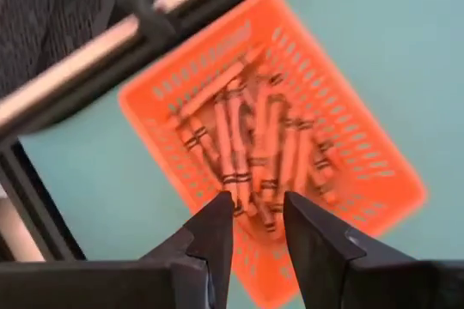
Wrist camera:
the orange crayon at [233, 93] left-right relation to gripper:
left
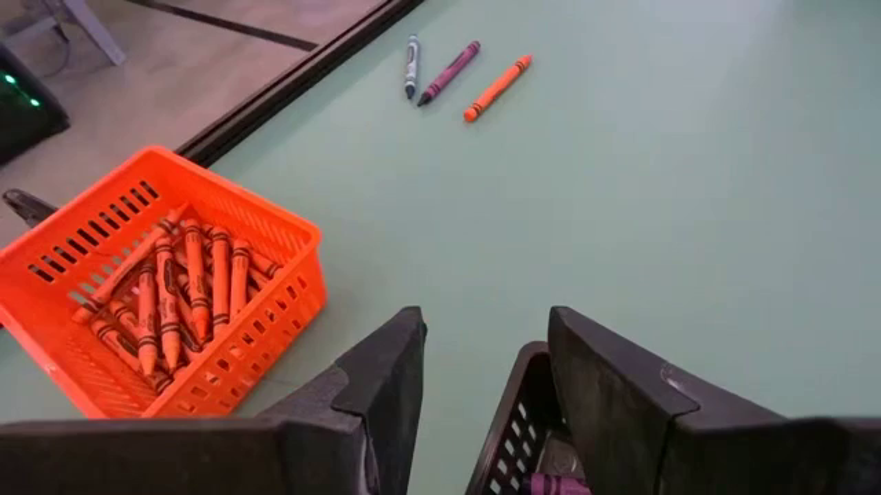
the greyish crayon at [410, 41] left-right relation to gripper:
left
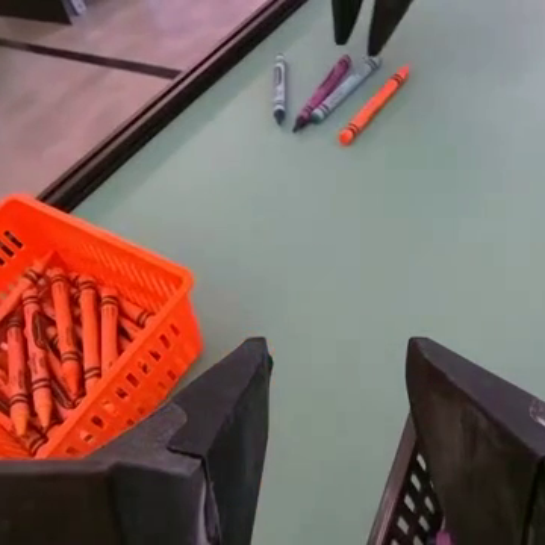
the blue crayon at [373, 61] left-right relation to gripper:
right
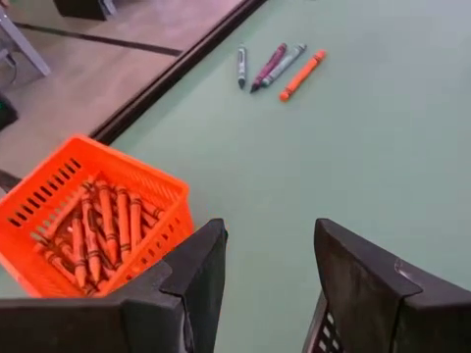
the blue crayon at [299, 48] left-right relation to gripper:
right
